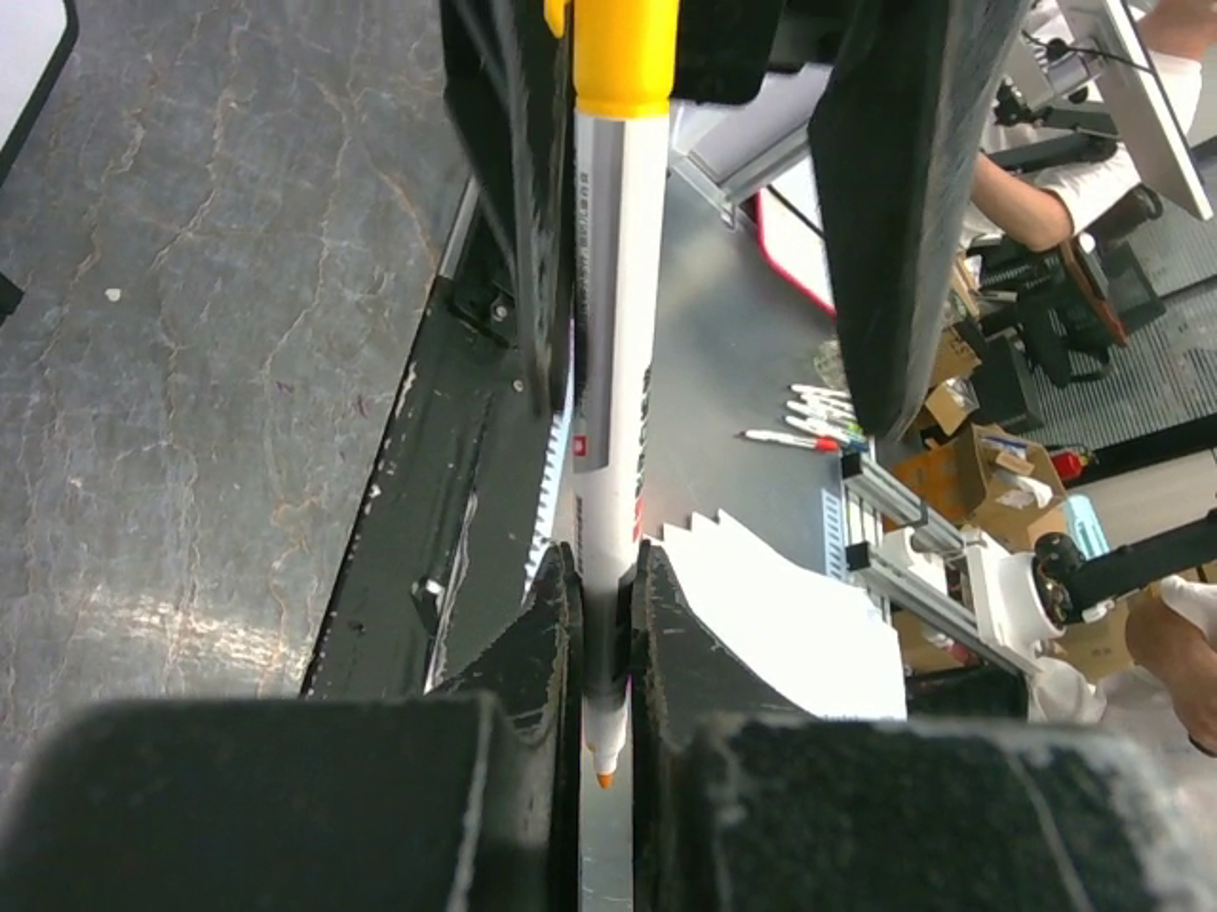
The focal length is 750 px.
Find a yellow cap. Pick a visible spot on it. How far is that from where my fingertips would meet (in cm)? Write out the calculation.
Where the fingertips would meet: pixel (608, 555), depth ≈ 14.9 cm
Yellow cap: pixel (622, 37), depth ≈ 7.6 cm
Ahead = object depth − fingertip depth = 7.6 − 14.9 = -7.3 cm
Right of the fingertips ≈ 0.3 cm
Down from the fingertips ≈ -6.3 cm
Distance = √(ahead² + right² + down²) = √((-7.3)² + 0.3² + (-6.3)²) = 9.6 cm
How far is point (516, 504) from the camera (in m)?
0.491
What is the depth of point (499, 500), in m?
0.481
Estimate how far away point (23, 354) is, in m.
0.326
